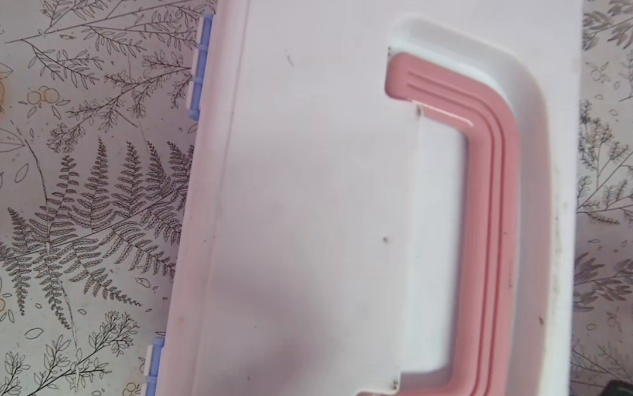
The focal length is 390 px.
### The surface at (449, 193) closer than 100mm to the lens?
no

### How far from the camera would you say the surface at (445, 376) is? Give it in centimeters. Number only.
13.8

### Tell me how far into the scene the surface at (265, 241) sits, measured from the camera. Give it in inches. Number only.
5.0

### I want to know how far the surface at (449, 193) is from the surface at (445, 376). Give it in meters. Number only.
0.060

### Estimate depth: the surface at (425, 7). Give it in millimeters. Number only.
150

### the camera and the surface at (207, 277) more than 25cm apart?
no

